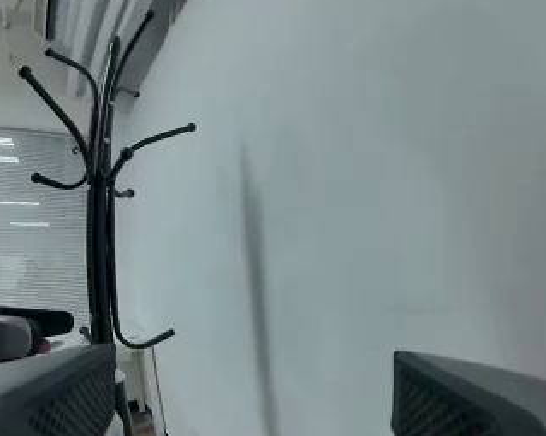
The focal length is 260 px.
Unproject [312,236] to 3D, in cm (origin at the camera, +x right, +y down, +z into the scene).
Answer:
(8.1, 3.9, 53.3)

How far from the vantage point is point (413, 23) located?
37.1cm

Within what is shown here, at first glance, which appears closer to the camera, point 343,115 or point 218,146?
point 343,115

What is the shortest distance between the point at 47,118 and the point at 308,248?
2.51 metres

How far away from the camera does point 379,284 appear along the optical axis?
1.376ft

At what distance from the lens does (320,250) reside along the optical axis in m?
0.52

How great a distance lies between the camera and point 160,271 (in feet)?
4.04

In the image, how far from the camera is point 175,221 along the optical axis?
1094mm

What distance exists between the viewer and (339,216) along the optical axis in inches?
19.17

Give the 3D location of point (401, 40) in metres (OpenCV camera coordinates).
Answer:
(0.231, -0.314, 0.391)

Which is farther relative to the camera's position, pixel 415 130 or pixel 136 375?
pixel 136 375

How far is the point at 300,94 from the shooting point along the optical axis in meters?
0.57

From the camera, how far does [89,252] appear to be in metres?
0.42

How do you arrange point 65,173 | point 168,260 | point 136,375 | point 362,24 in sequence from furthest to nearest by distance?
point 65,173
point 136,375
point 168,260
point 362,24

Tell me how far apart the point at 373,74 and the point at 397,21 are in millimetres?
113

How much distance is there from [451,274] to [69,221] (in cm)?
235.4

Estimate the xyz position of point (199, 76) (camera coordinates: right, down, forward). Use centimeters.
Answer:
(-29.8, -59.8, 98.7)

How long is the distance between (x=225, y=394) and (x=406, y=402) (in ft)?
2.96

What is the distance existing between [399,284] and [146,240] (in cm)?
140.5

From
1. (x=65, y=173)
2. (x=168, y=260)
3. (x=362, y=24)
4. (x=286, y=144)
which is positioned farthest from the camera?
(x=65, y=173)

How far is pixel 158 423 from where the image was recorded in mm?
1268

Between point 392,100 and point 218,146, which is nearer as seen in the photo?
point 392,100

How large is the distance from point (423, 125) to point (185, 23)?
1.42 m
